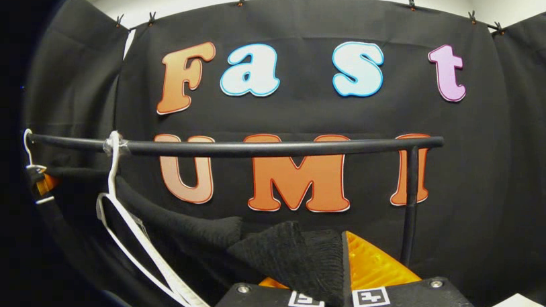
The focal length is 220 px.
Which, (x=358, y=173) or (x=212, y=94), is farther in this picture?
(x=212, y=94)

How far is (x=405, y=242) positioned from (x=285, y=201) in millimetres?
552

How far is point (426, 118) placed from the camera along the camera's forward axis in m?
0.664

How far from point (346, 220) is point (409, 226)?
1.717ft

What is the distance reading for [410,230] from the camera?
0.269 meters

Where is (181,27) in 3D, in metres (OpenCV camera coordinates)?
(-0.578, -0.742, 0.923)

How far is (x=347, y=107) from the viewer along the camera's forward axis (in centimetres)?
72.8

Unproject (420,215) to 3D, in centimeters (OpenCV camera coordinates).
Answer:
(57.4, 31.5, 69.1)

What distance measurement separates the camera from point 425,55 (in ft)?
2.119

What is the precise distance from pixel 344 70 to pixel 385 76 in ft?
0.561

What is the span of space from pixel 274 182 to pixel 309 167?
147 mm

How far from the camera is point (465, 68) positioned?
60.4 centimetres

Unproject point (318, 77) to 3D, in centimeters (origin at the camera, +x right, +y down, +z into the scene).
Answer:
(16.4, -32.8, 75.3)

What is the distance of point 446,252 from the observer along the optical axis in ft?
2.170

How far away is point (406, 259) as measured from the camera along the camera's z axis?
0.909 feet

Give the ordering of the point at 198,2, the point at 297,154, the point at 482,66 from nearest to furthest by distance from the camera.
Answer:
the point at 297,154 → the point at 482,66 → the point at 198,2

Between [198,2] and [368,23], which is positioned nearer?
[368,23]

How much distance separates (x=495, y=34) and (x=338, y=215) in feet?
4.764

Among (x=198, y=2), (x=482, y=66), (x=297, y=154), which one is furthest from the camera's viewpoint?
(x=198, y=2)

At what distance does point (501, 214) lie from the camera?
0.563 m

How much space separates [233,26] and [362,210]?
1087mm

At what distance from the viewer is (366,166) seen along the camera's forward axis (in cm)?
73.5
